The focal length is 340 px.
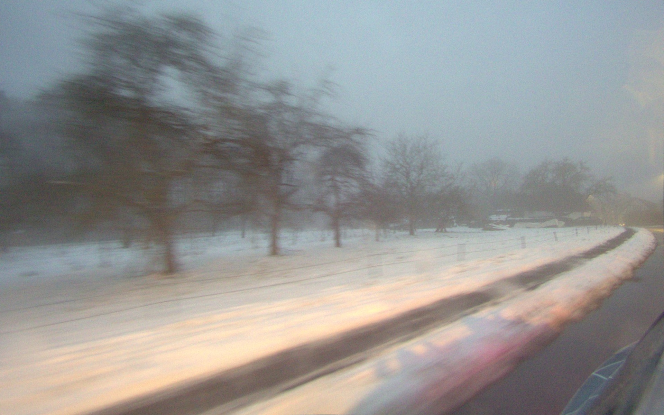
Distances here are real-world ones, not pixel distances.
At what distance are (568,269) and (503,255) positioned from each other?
4.51 ft

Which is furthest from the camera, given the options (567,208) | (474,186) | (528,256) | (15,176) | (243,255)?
(567,208)

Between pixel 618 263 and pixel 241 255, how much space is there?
42.7 feet

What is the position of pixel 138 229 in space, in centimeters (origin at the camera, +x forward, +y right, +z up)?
(771, -425, -56)

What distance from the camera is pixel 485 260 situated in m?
7.87

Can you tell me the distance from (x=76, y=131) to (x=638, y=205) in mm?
104133

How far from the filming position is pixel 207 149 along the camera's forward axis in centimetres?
946

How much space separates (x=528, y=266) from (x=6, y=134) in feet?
43.2

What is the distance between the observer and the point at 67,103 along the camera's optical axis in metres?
8.09

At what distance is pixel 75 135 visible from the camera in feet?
32.1

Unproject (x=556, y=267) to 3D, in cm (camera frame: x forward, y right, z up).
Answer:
(787, 526, -141)

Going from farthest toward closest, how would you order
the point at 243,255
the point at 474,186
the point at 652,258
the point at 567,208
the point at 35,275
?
the point at 567,208 > the point at 474,186 > the point at 243,255 > the point at 35,275 > the point at 652,258

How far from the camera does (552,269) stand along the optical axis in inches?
297

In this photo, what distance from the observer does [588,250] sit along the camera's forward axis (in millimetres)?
10975

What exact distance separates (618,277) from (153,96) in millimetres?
8745

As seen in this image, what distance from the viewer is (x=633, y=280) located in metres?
7.24

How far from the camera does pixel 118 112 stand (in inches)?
377

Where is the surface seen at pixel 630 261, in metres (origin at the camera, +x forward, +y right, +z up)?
(8.45, 7.46, -1.39)

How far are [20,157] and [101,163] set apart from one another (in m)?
4.01

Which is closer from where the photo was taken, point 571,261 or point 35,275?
point 571,261

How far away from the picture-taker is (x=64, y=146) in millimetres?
9860

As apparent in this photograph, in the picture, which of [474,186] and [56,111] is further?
[474,186]

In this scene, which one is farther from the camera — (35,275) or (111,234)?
(35,275)
